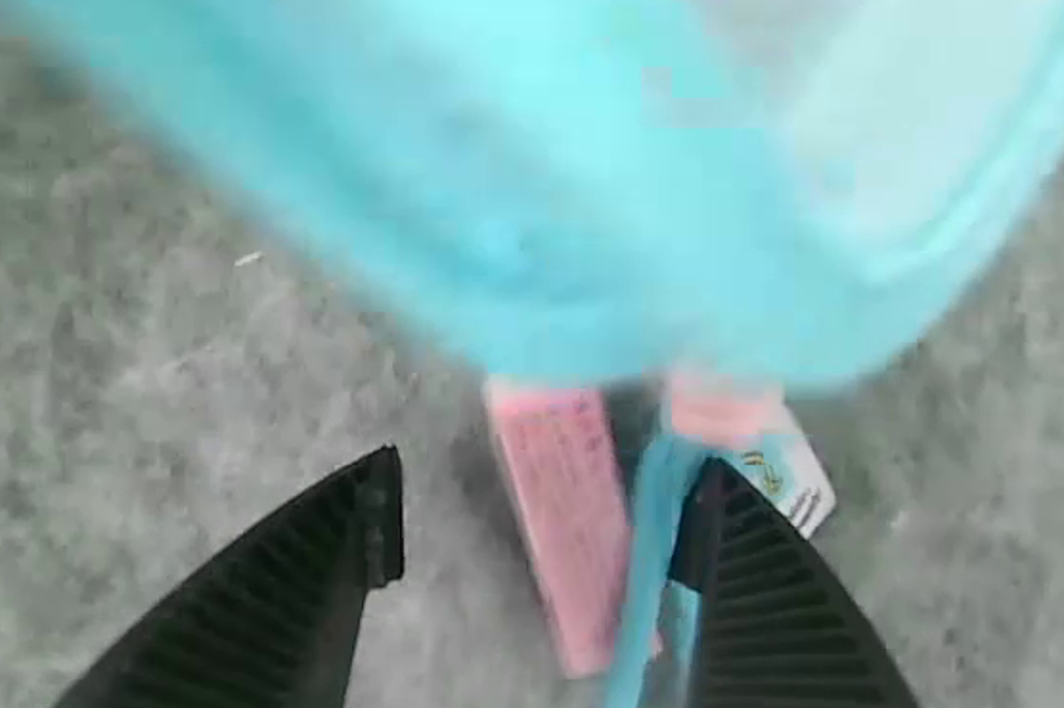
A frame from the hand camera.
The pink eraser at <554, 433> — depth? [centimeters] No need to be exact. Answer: 13 cm
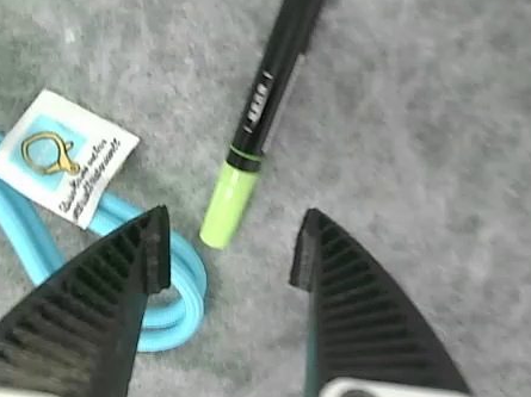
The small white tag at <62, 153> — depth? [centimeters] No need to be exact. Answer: 15 cm
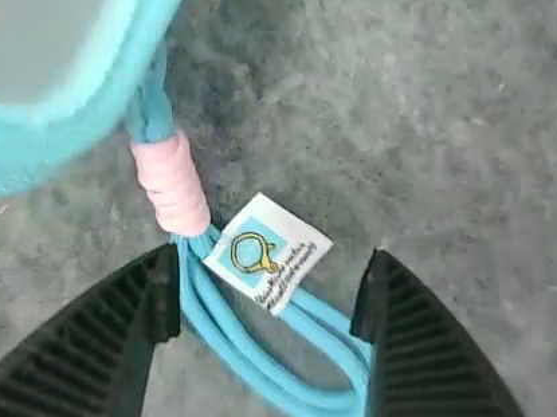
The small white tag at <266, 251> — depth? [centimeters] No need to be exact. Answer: 19 cm
